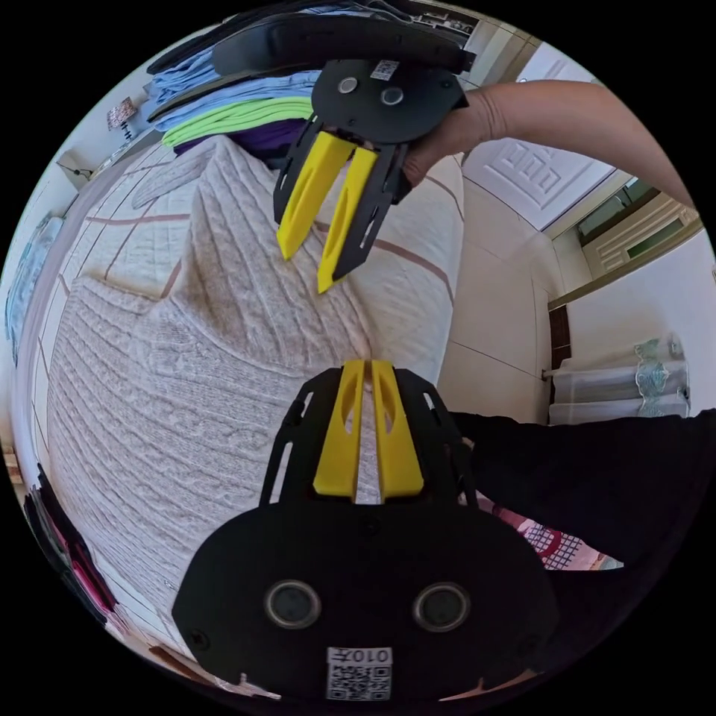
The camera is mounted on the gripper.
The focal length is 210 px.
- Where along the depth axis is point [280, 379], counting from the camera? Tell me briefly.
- 15.7 cm, roughly.
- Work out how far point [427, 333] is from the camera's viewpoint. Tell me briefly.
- It's 20.1 cm away.
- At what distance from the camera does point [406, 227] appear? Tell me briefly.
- Estimated at 21.8 cm.
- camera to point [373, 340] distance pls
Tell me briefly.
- 18.0 cm, roughly.
